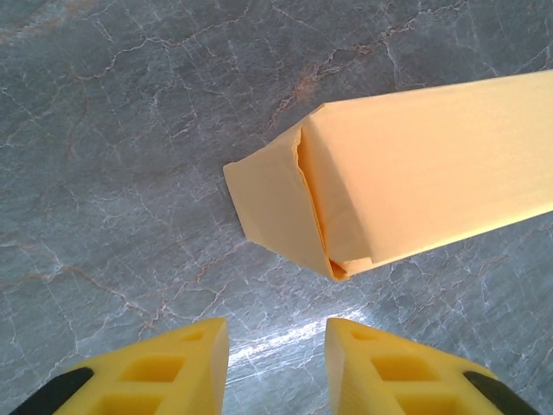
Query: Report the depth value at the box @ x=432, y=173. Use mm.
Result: 90 millimetres
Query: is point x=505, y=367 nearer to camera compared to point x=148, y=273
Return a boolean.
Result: False
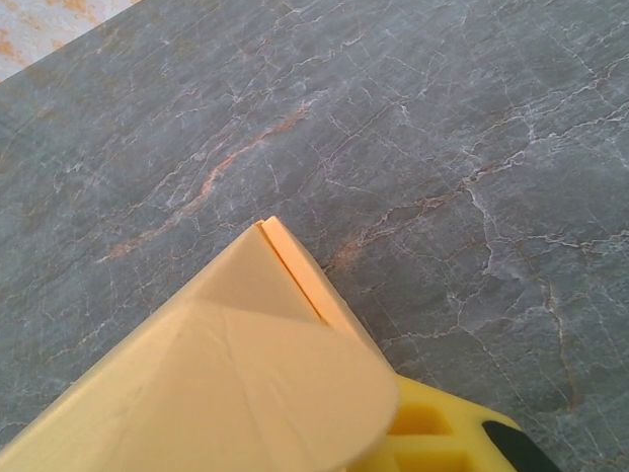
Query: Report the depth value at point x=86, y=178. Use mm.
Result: 325 millimetres
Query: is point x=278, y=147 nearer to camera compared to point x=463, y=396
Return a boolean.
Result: False
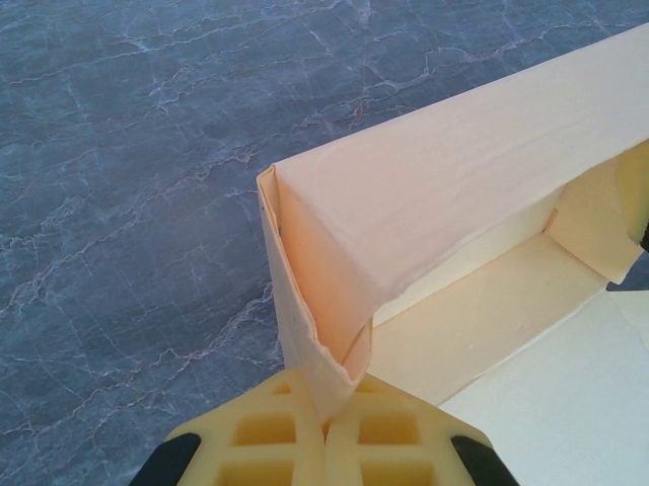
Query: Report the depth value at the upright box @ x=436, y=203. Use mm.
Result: 73 millimetres
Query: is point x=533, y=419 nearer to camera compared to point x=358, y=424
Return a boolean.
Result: False
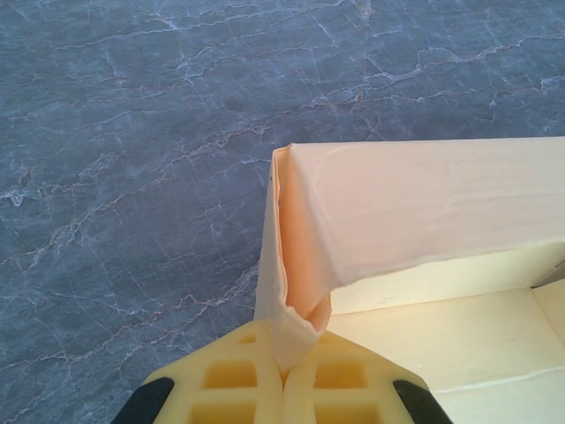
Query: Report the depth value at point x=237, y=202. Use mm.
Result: 180 millimetres
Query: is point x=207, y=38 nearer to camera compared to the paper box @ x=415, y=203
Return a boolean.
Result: False
